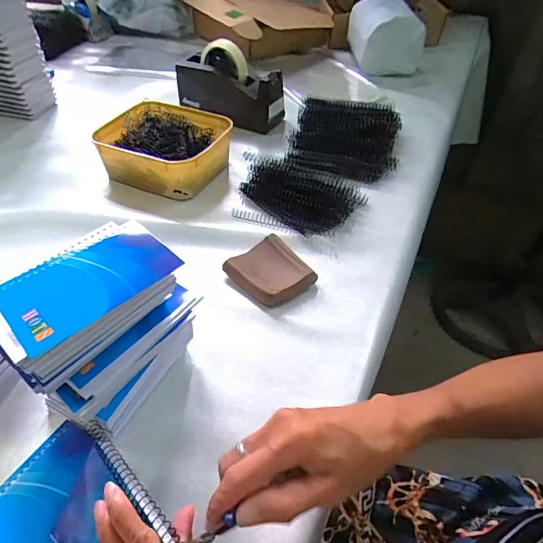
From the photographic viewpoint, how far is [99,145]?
619 millimetres

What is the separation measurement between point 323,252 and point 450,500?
0.316m

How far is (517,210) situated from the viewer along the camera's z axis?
4.995 feet

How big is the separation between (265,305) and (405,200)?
12.00 inches

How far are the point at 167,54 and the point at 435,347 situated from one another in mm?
1360

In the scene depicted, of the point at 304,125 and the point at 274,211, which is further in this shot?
the point at 304,125

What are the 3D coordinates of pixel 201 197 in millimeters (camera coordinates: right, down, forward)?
(-112, -115, 641)

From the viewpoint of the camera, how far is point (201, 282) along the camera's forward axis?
51.7 cm

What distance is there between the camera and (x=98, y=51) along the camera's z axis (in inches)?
43.70

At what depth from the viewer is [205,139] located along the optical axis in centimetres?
67.9

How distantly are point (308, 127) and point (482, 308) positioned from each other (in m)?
1.223

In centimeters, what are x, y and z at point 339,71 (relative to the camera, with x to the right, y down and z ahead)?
(15.1, -45.7, 99.1)

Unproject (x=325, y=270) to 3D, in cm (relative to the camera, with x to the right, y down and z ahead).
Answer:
(6.7, 0.1, 52.7)

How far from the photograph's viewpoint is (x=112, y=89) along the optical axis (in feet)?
3.358

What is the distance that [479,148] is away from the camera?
1758 millimetres

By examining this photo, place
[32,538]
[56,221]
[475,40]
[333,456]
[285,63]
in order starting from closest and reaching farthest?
[333,456] < [32,538] < [56,221] < [285,63] < [475,40]

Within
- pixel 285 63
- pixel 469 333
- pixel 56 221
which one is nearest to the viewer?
pixel 56 221

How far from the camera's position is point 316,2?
123.7cm

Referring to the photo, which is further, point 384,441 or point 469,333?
point 469,333

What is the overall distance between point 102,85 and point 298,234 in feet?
2.534

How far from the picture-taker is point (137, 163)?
607 mm

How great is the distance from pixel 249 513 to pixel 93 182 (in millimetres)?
603

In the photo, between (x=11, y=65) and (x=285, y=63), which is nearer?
(x=11, y=65)
